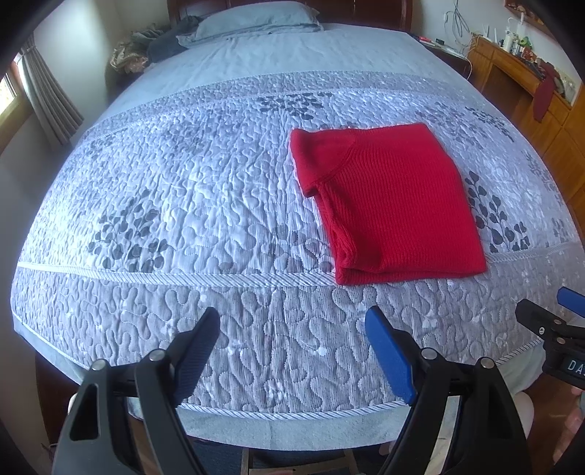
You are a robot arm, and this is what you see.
### How much deeper does the quilted grey bedspread located at (x=182, y=219) sit in the image than the spot at pixel (x=153, y=371), in centimeters? Leave out the unit.
24.3

### Given the spot at pixel (x=304, y=169) and the spot at pixel (x=253, y=106), return the one closer to the camera.
spot at pixel (x=304, y=169)

### The spot at pixel (x=306, y=160) — depth, in centimeters? Leave out the unit.
28.9

